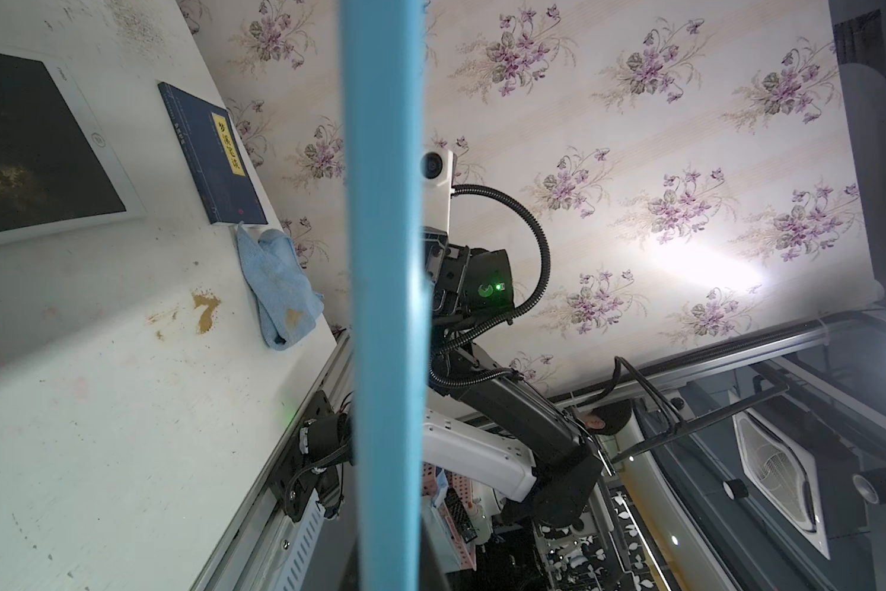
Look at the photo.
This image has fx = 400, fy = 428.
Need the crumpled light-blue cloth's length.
about 0.169 metres
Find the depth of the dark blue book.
about 0.582 metres
